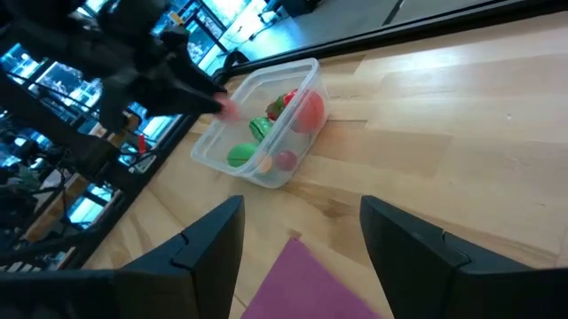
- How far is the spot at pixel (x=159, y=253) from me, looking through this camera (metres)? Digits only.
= 0.063
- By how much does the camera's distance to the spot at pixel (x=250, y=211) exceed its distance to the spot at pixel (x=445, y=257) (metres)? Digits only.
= 0.290
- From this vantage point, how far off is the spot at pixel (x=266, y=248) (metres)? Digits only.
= 0.296
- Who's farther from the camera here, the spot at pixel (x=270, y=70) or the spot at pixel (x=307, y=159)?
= spot at pixel (x=270, y=70)
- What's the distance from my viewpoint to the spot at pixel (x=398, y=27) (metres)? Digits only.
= 0.364
